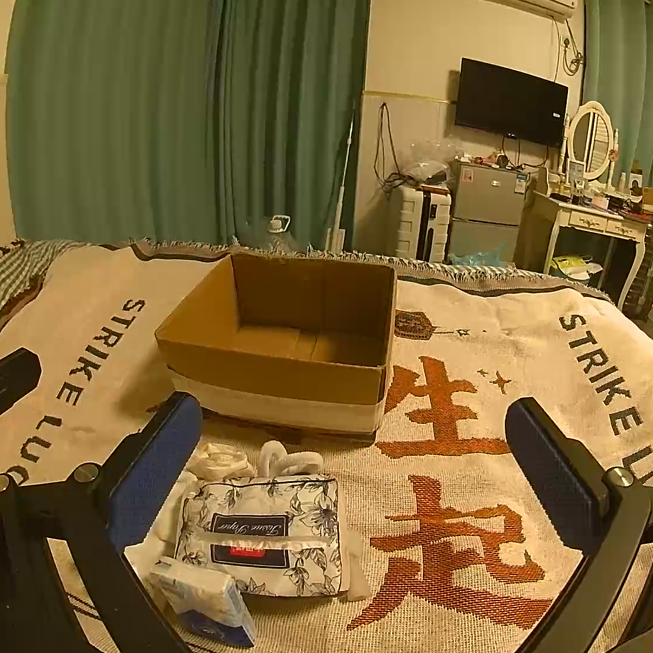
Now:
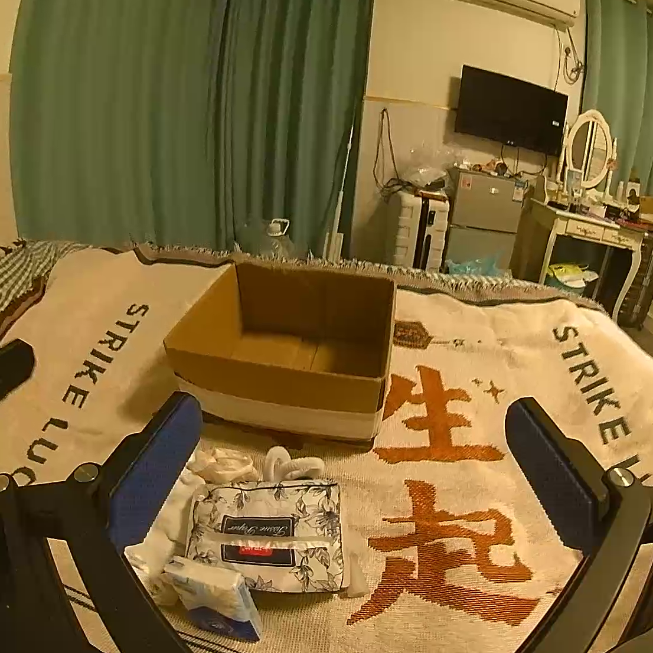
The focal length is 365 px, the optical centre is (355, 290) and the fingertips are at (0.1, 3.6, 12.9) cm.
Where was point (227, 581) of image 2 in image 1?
[217, 583]
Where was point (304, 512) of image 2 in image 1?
[299, 509]
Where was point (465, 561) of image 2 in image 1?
[473, 561]
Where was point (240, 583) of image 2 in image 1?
[229, 585]
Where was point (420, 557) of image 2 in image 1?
[426, 557]
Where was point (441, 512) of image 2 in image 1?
[447, 508]
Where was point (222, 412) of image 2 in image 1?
[216, 406]
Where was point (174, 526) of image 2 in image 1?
[165, 525]
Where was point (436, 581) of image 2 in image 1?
[443, 582]
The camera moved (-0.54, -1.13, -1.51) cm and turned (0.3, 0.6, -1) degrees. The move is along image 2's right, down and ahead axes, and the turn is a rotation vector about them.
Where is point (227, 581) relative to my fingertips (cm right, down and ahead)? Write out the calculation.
Same point in image 1: (217, 583)
Lens distortion: too large to triangulate
Depth ≈ 15.9 cm
Right of the camera ≈ -7.8 cm
Down from the camera ≈ 17.8 cm
Offset = (right, down, depth) - fingertips = (-7.8, 17.8, 15.9) - (0.1, 3.6, 12.9) = (-7.9, 14.2, 3.0) cm
Between the fingers? no
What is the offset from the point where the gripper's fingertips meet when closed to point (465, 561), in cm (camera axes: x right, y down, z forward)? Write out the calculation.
Same point in image 1: (473, 561)
Lens distortion: too large to triangulate
Depth ≈ 22.0 cm
Right of the camera ≈ 8.7 cm
Down from the camera ≈ 21.6 cm
Offset = (right, down, depth) - fingertips = (8.7, 21.6, 22.0) - (0.1, 3.6, 12.9) = (8.6, 18.0, 9.1) cm
Between the fingers? no
